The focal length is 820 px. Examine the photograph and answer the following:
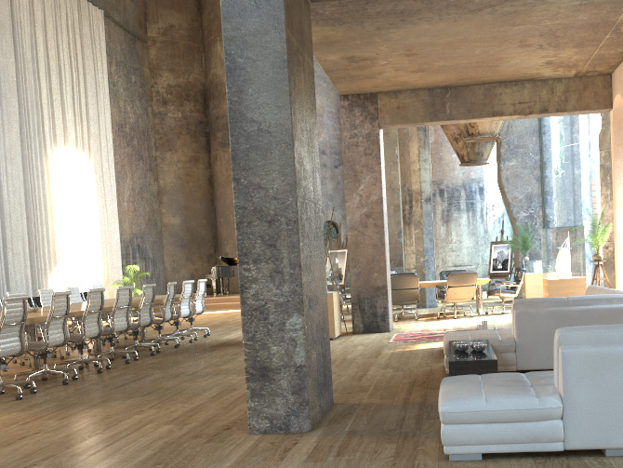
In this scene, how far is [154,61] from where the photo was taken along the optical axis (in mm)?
28434

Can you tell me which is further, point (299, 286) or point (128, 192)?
point (128, 192)

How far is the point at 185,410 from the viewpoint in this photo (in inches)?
269

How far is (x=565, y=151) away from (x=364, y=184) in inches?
1337

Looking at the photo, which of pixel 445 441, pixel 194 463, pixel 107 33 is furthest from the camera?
pixel 107 33

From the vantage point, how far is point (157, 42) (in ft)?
93.5

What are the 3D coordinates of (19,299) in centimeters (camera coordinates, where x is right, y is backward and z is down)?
(-290, -834, 66)

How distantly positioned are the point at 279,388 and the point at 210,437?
0.59m

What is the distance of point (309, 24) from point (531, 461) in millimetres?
3912

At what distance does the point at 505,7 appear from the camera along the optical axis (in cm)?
916

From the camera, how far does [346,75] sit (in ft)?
39.6

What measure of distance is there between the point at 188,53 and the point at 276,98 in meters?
24.3

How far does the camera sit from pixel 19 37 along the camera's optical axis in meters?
19.5

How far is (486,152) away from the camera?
2204 cm

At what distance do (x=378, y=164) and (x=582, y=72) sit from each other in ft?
11.2

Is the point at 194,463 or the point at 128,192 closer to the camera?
the point at 194,463

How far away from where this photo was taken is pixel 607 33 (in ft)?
34.0

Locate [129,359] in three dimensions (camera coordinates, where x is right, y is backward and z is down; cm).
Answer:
(-251, -1137, 174)

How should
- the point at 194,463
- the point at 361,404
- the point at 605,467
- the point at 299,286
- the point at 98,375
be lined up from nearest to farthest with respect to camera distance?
the point at 605,467 < the point at 194,463 < the point at 299,286 < the point at 361,404 < the point at 98,375

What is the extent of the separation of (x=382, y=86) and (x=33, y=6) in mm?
11100

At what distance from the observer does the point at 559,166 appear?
184 ft

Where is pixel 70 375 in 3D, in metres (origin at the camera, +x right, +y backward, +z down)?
(-2.90, -9.93, 1.71)

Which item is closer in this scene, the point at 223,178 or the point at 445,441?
the point at 445,441
